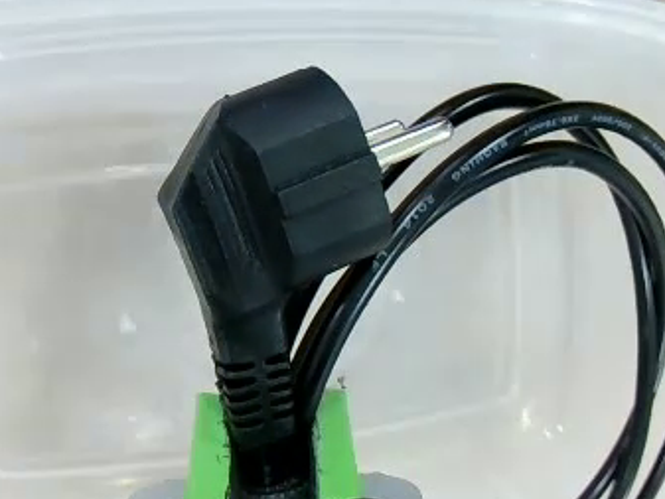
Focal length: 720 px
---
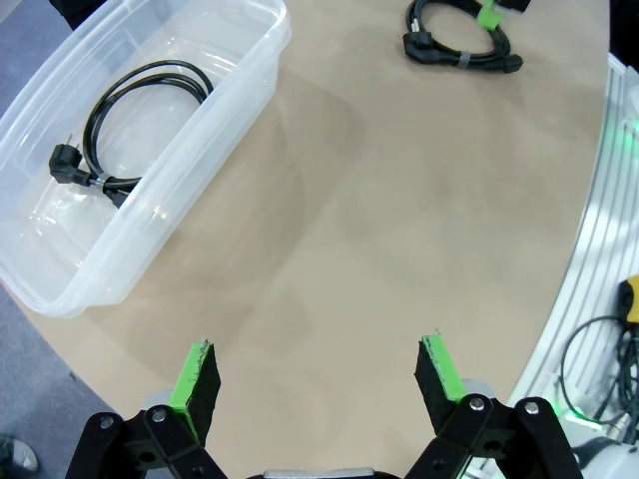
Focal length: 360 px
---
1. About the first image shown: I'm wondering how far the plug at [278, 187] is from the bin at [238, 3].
4 inches or so.
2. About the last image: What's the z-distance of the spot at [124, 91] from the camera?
Around 13 inches.
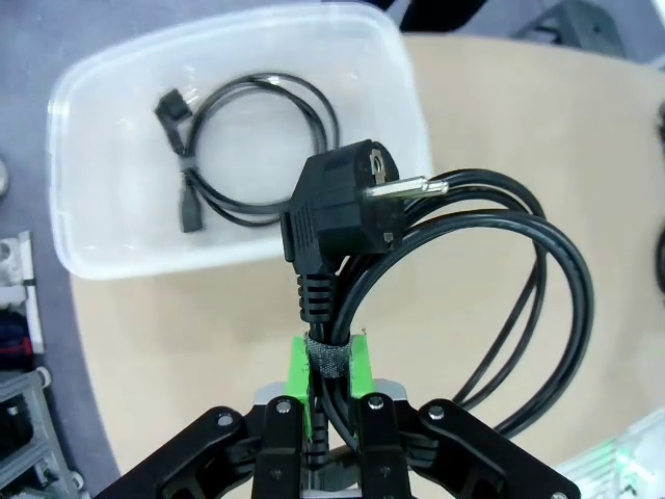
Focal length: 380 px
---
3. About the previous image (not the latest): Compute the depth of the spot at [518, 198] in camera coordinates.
I'd estimate 14 inches.
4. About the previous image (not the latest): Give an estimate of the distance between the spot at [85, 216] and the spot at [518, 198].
Just about 19 inches.
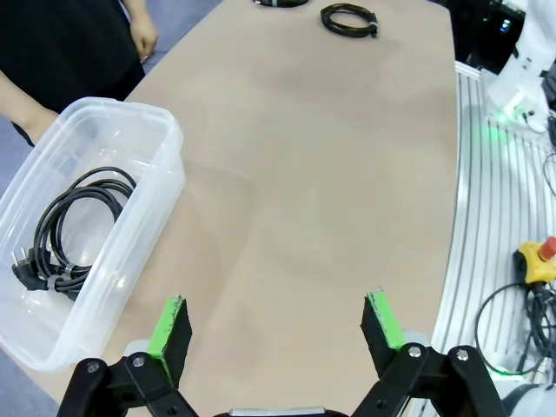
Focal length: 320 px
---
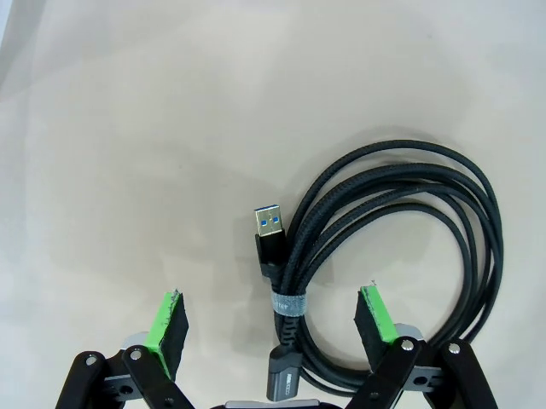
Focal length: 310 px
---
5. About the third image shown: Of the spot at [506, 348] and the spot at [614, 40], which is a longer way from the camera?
It would be the spot at [614, 40].
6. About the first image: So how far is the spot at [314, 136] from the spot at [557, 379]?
Roughly 11 inches in a straight line.
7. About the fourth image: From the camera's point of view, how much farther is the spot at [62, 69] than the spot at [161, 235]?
4 inches.
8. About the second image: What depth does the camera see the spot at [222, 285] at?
13 inches.
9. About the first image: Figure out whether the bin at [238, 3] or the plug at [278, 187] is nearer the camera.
The plug is nearer.
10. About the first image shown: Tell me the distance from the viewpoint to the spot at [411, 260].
About 12 inches from the camera.
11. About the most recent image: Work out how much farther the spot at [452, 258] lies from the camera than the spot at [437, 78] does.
It's 1 inch deeper.
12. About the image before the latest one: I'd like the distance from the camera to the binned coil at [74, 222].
It's about 16 inches away.
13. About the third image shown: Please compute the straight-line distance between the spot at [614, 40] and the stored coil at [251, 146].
About 57 inches.
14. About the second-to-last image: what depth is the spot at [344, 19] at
About 25 inches from the camera.
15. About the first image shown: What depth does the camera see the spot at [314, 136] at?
Estimated at 4 inches.
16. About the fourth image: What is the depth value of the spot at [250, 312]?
Roughly 14 inches from the viewpoint.
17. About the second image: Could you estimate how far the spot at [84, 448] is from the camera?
Approximately 3 inches.
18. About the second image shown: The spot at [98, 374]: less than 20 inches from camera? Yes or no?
Yes
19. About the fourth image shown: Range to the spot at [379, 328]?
Roughly 4 inches from the viewpoint.
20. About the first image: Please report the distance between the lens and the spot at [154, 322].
The spot at [154, 322] sits about 11 inches away.
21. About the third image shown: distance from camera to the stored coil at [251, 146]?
Depth: 15 inches.
